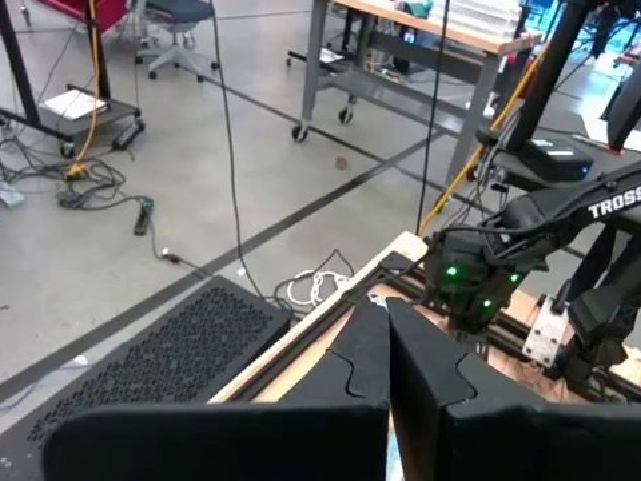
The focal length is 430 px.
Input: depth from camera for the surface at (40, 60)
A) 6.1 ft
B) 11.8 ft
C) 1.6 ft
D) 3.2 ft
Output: B
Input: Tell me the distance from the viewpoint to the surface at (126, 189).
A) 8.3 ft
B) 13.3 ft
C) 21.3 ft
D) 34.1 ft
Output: A
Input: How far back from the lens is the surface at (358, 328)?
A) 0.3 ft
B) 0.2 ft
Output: A
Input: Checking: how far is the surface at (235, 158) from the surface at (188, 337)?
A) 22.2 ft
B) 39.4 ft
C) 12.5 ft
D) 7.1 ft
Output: D
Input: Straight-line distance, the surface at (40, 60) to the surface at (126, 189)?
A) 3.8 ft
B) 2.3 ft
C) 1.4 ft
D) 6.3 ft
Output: D
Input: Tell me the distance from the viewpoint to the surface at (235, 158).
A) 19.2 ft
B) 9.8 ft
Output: B
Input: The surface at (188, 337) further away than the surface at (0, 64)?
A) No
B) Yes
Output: A
